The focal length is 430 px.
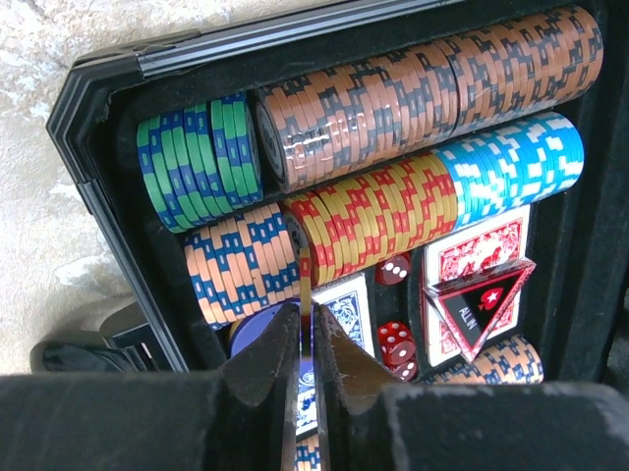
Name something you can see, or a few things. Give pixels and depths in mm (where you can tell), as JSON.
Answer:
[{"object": "red deck", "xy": [477, 246], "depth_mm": 225}, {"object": "case", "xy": [98, 93], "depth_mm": 106}, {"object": "triangular all-in button", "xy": [477, 299], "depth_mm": 232}, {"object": "blue deck", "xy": [349, 305], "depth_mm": 205}, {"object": "round blue button", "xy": [256, 329]}]

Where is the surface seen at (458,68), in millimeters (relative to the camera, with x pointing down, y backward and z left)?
(-59, -151, -51)

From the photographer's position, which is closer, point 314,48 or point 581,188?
point 314,48

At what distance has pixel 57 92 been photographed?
0.476 ft

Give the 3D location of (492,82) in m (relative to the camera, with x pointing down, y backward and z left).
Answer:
(-0.056, -0.156, -0.065)

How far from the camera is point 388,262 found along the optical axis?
8.07 inches

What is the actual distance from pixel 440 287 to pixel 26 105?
19.6 centimetres

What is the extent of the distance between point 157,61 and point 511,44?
126 millimetres

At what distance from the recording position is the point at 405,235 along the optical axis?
0.565ft

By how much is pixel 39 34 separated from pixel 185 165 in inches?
2.66

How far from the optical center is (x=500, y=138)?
18.6 cm

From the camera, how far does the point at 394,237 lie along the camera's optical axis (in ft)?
0.559

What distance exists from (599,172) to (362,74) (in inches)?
5.22

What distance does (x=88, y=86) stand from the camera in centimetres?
10.4

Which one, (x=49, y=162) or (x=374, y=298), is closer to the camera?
(x=49, y=162)

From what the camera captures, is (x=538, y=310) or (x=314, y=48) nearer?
(x=314, y=48)

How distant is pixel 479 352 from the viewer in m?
0.274

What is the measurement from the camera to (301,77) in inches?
5.61
